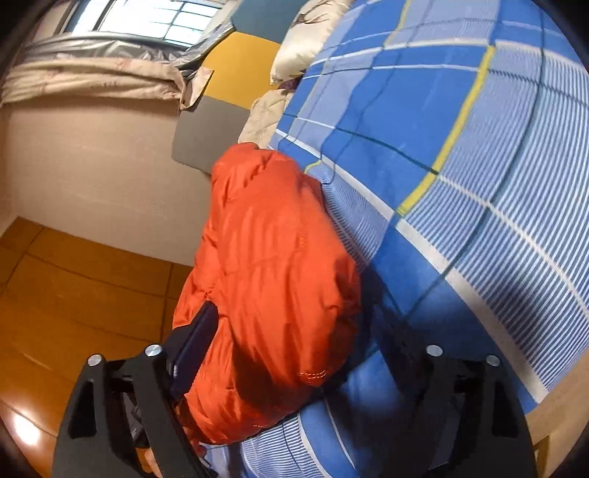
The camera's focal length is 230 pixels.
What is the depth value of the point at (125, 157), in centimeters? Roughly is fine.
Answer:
114 centimeters
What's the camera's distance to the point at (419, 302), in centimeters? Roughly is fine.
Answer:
11 centimeters
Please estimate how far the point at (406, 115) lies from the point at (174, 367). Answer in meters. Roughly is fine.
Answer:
0.21 meters
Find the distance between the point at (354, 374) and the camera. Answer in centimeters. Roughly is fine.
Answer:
13 centimeters
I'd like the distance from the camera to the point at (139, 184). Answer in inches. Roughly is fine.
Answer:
51 inches
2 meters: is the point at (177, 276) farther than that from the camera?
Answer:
no
